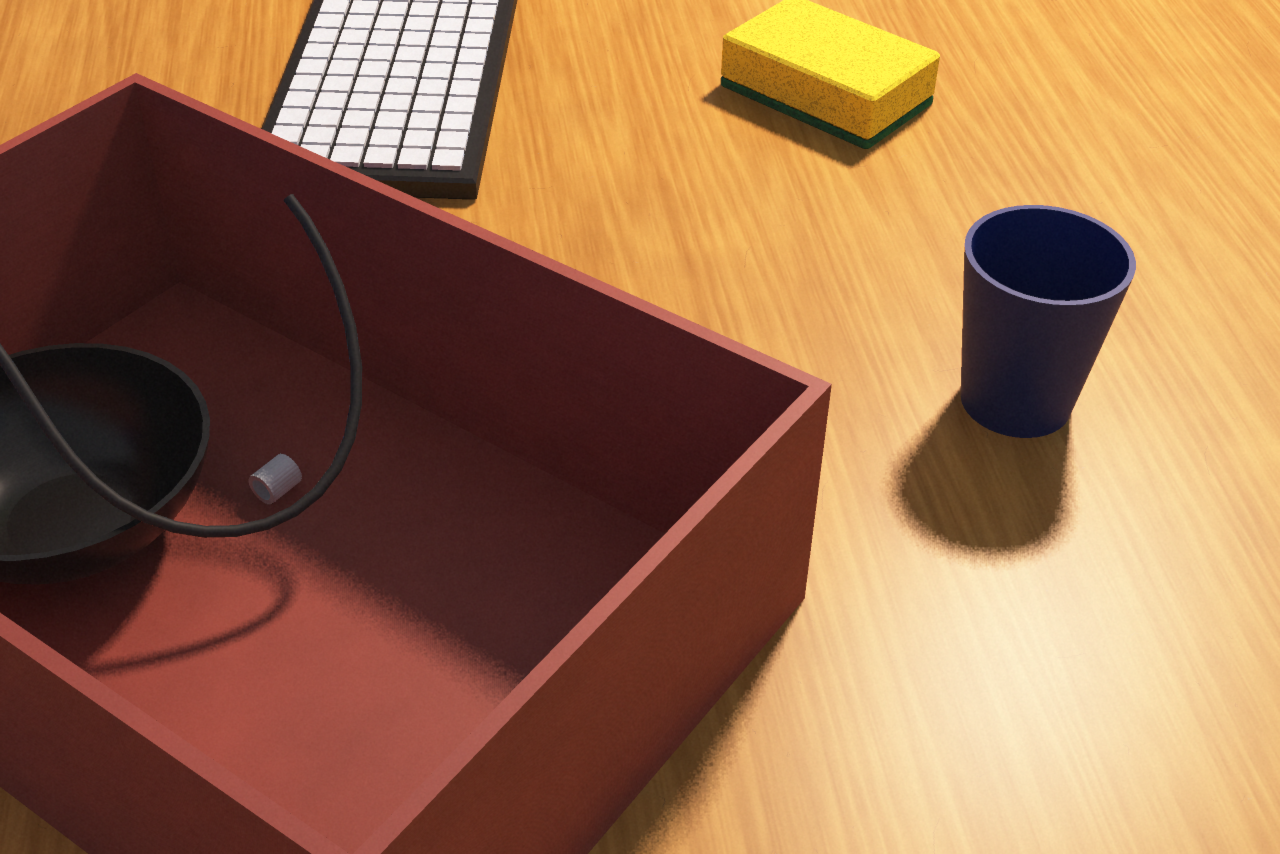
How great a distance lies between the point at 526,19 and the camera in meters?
1.048

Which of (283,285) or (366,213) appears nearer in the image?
(366,213)

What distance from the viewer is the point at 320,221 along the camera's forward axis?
72.4 cm

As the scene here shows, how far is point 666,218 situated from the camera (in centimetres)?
88.3

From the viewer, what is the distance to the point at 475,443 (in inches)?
29.21

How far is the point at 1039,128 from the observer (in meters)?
0.958

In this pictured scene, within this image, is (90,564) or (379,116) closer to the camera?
(90,564)

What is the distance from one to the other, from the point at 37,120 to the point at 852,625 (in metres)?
0.589

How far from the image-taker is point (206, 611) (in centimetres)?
66.4

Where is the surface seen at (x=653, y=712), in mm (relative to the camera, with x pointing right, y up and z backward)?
(5, -104, -582)

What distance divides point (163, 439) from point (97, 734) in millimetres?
238

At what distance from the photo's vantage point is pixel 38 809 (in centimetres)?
58.8

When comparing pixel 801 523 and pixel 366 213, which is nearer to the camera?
pixel 801 523

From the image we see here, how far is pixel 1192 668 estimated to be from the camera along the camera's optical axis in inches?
25.72

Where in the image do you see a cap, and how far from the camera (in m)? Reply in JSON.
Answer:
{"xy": [275, 479], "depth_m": 0.703}

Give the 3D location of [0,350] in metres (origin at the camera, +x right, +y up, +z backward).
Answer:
(-0.252, 0.030, -0.631)

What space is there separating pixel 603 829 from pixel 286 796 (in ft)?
0.392

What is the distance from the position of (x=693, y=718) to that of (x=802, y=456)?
0.365ft
